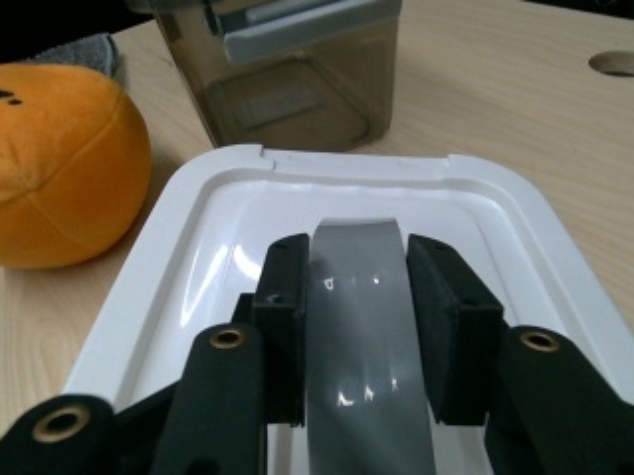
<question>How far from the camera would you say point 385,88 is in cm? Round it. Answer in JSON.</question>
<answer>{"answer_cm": 28}</answer>
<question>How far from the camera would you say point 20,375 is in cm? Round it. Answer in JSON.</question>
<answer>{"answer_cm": 21}</answer>
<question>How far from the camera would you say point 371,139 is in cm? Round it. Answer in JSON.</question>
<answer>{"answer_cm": 31}</answer>
